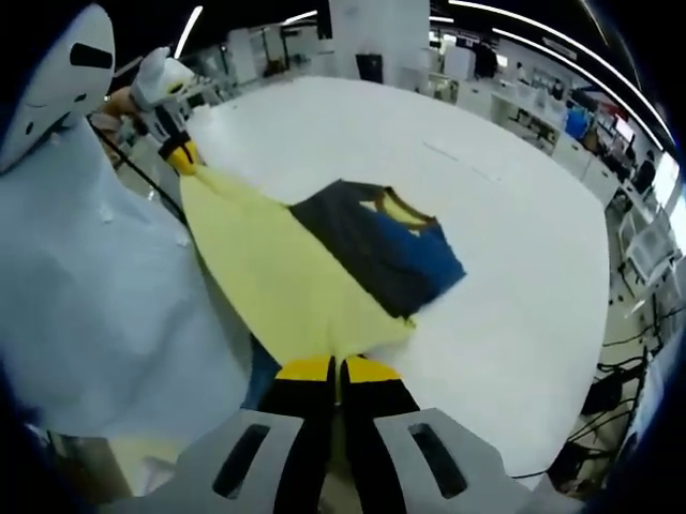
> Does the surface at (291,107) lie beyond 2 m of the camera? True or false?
False.
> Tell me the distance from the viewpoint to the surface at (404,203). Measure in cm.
45.4
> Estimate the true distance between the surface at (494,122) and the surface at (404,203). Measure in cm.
258.0
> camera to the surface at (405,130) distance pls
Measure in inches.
26.9
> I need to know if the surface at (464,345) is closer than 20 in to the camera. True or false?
True.
